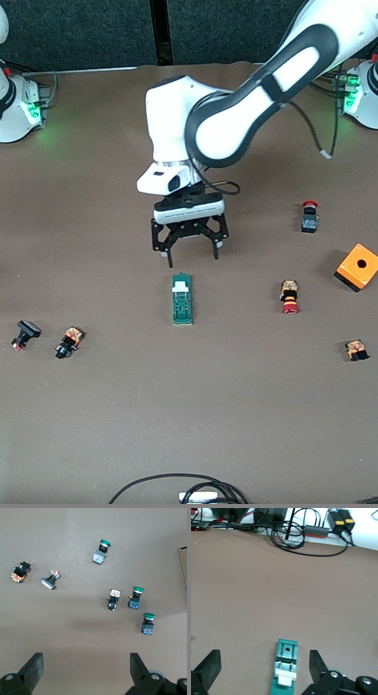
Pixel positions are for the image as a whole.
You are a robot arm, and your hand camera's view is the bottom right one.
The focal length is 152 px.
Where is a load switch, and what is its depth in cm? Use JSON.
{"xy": [285, 668], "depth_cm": 28.8}
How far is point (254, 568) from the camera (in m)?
0.475
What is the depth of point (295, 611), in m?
0.397
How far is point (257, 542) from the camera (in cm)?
54.4
